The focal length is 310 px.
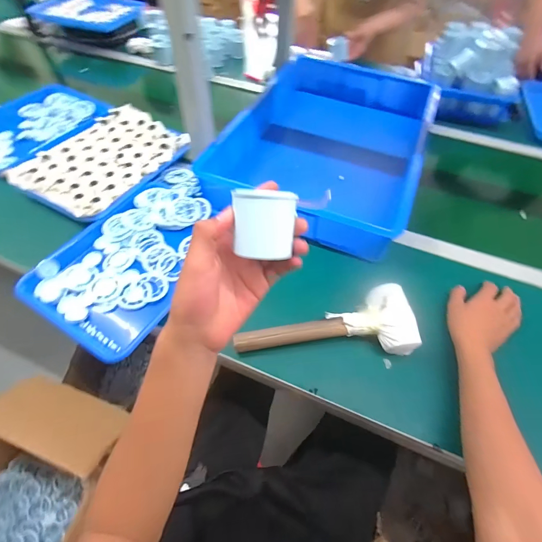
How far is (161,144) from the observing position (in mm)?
739

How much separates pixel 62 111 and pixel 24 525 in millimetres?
1120

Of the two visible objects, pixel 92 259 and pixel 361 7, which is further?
pixel 361 7

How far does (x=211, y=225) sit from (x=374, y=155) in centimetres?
62.9

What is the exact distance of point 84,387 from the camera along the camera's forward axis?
0.96m

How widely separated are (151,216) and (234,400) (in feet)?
1.33

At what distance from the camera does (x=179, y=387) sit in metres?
0.28

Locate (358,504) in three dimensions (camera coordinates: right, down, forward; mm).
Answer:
(148, 393, 522)

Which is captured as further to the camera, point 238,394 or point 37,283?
point 238,394

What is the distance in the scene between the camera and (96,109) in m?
0.87

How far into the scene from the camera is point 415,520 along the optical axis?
0.94 m

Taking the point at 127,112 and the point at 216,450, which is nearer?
the point at 216,450

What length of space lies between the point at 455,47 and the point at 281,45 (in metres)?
0.49

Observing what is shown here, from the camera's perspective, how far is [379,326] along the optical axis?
48.5 centimetres

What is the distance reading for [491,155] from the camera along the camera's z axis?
4.463 ft

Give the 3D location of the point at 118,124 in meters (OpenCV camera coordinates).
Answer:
(-0.385, -0.369, 0.783)

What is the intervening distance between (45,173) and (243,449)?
0.71 metres

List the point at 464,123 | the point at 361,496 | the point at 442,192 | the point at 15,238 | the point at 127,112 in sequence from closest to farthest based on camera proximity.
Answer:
the point at 361,496, the point at 15,238, the point at 127,112, the point at 464,123, the point at 442,192

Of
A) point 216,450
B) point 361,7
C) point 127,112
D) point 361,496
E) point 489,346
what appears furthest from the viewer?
point 361,7

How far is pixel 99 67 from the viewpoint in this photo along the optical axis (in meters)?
1.23

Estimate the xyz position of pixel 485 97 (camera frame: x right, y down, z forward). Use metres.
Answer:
(0.575, -0.466, 0.831)

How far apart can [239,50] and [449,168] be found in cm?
107.0

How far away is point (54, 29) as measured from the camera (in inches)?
44.79
